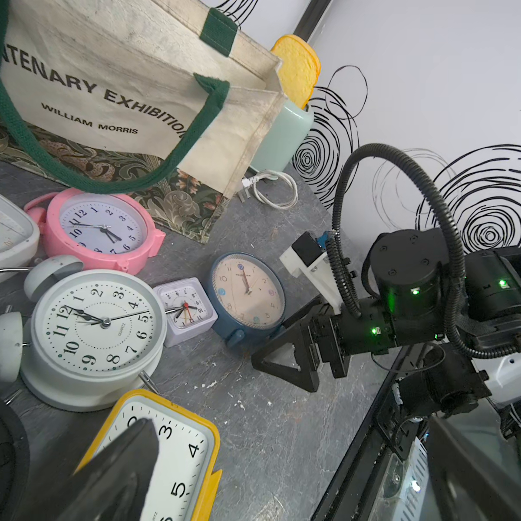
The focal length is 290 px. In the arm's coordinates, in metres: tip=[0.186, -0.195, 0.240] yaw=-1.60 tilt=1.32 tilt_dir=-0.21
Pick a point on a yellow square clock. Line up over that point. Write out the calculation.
Yellow square clock: pixel (186, 480)
Going straight down, the gripper lands at: (118, 518)
Gap right in the image ≈ 0.038 m
Gap up in the image ≈ 0.023 m
Image right, in the arm's axes = (cos(yaw), sin(yaw)) = (cos(-1.60), sin(-1.60)) = (-0.029, -1.000)
Image up, in the arm's axes = (-sin(yaw), cos(yaw)) = (1.000, -0.029)
Move = gap right × image right + gap up × image up = 0.038 × (-0.029, -1.000) + 0.023 × (1.000, -0.029) = (0.022, -0.039) m
Goal = tip + move = (0.186, -0.195) + (0.022, -0.039) = (0.208, -0.234) m
Length of the move = √(0.022² + (-0.039)²) = 0.045 m
Lined up before the move (within 0.02 m)? 0.045 ≥ 0.02, so no
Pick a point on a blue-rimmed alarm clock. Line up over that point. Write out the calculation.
Blue-rimmed alarm clock: pixel (244, 286)
Going straight down, the gripper lands at: (118, 518)
Gap right in the image ≈ 0.063 m
Gap up in the image ≈ 0.239 m
Image right, in the arm's axes = (cos(yaw), sin(yaw)) = (cos(-1.60), sin(-1.60)) = (-0.029, -1.000)
Image up, in the arm's axes = (-sin(yaw), cos(yaw)) = (1.000, -0.029)
Move = gap right × image right + gap up × image up = 0.063 × (-0.029, -1.000) + 0.239 × (1.000, -0.029) = (0.237, -0.070) m
Goal = tip + move = (0.186, -0.195) + (0.237, -0.070) = (0.423, -0.265) m
Length of the move = √(0.237² + (-0.070)²) = 0.247 m
Lined up before the move (within 0.02 m)? 0.247 ≥ 0.02, so no
